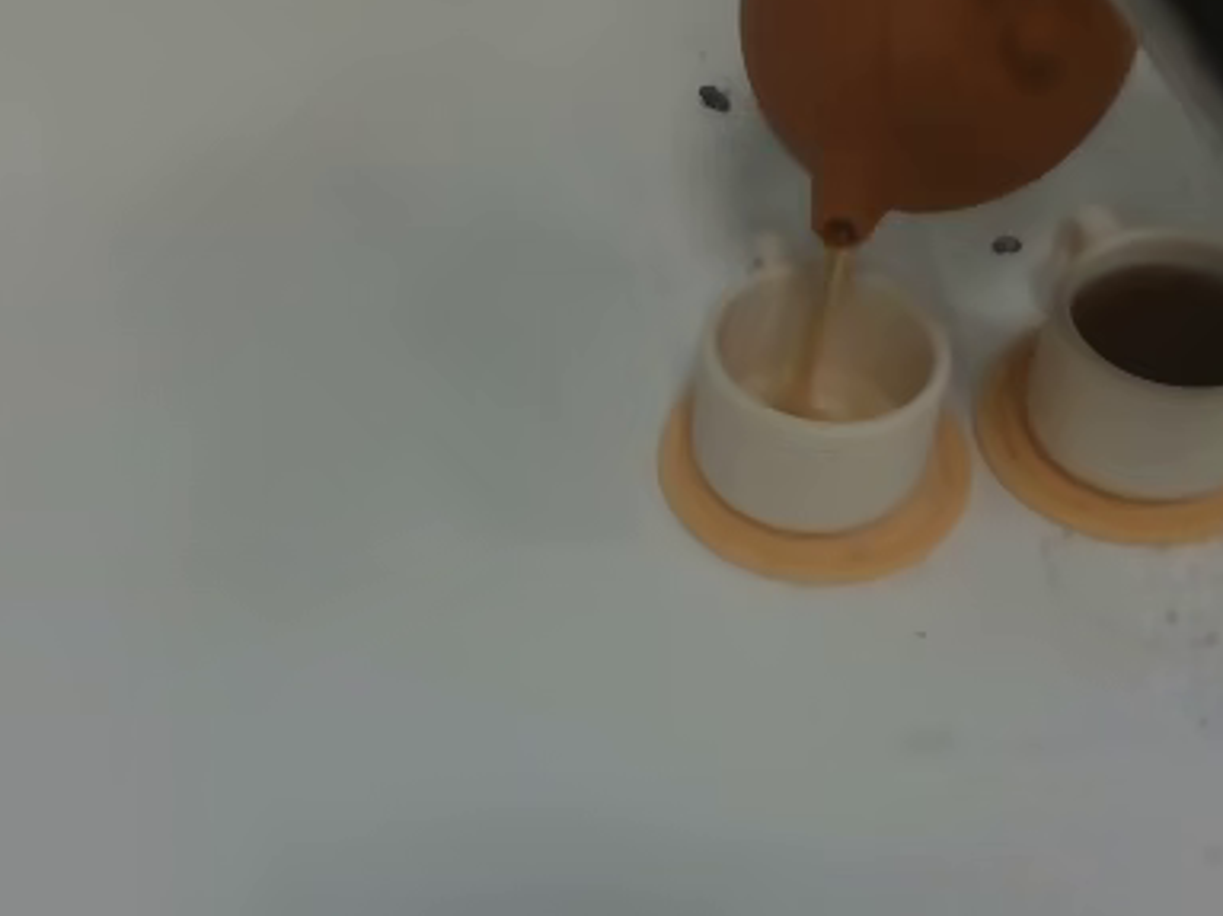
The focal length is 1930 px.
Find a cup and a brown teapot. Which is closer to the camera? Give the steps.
Cup: at (1167, 368), depth ≈ 45.5 cm
Brown teapot: at (934, 43), depth ≈ 36.1 cm
Depths: 36.1 < 45.5
Answer: brown teapot
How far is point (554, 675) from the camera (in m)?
0.425
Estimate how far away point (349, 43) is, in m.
0.558
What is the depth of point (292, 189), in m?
0.520
